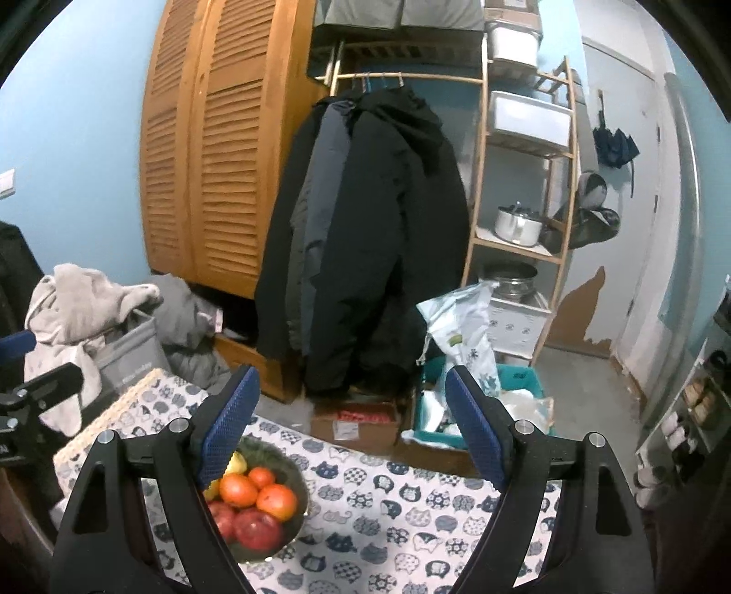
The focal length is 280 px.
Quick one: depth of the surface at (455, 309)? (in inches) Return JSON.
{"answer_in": 23.1}

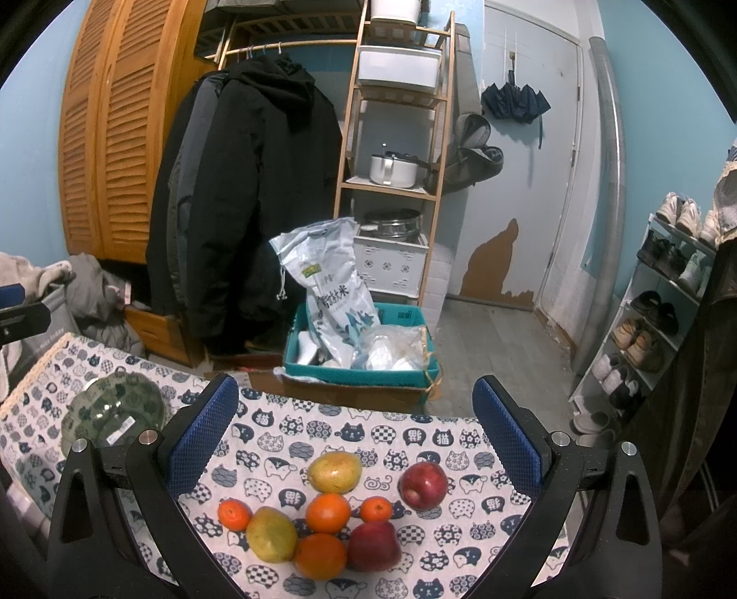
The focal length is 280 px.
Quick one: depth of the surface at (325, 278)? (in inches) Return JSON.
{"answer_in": 26.7}

